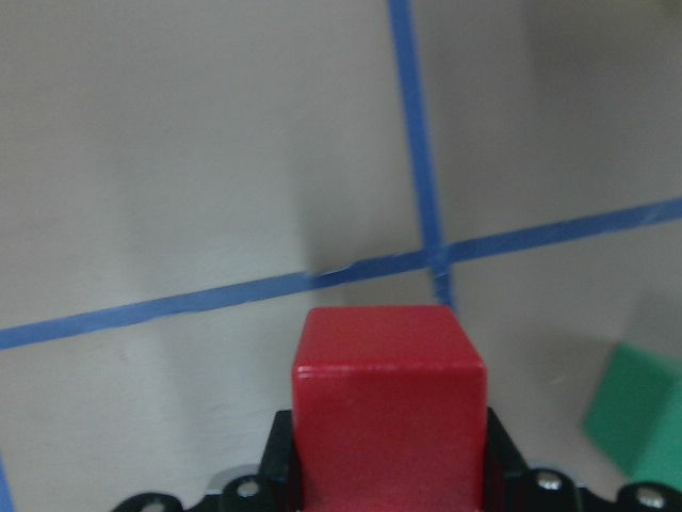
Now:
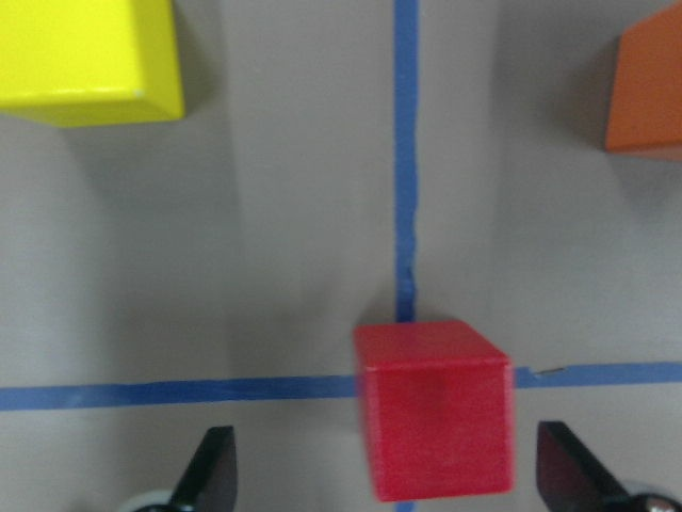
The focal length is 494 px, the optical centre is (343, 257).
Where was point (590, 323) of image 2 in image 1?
out of view
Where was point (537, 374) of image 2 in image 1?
out of view
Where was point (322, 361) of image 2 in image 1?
out of view
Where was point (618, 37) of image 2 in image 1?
out of view
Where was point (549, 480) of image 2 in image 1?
on the gripper
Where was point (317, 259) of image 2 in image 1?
out of view
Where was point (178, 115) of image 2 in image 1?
out of view
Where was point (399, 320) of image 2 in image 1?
out of view
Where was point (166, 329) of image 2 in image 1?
out of view
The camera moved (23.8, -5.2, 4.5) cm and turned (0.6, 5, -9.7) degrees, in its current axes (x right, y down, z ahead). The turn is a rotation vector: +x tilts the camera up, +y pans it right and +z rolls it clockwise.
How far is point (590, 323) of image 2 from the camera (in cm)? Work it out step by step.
In image 1: out of view, so can't triangulate
Depth ~ 21.5 cm
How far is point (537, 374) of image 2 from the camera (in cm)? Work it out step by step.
In image 1: out of view, so can't triangulate
Depth ~ 21.7 cm
